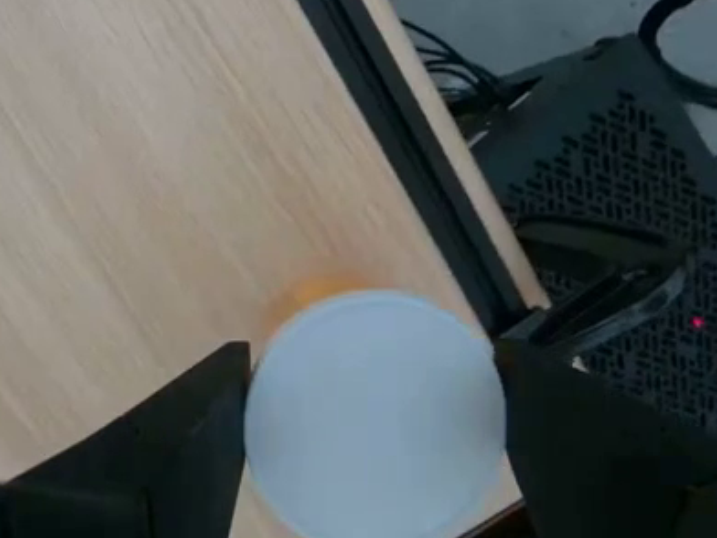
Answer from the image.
spatial distance the surface at <66, 277> to the surface at <161, 72>	6.3 cm.
range to the surface at <236, 421>	9.0 cm.
depth at the surface at <21, 370>	16.4 cm.
line length the surface at <236, 421> to the surface at <694, 306>	58.1 cm.
the surface at <21, 370> / the surface at <353, 75> distance	13.4 cm.
closer to camera (the surface at <694, 306> vs the surface at <161, 72>)	The surface at <161, 72>.
